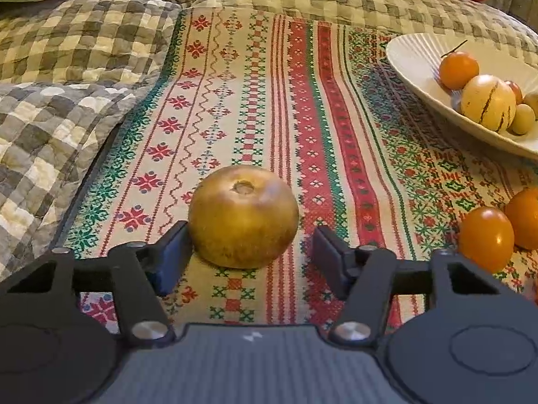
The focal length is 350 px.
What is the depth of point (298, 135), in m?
0.239
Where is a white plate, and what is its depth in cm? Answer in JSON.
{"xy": [415, 65], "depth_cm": 27.6}
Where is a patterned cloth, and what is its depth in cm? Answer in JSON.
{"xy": [262, 92], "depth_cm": 28.6}
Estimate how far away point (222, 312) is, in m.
0.135
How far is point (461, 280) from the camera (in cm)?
7.6
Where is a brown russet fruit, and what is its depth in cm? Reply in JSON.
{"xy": [243, 215], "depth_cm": 13.7}
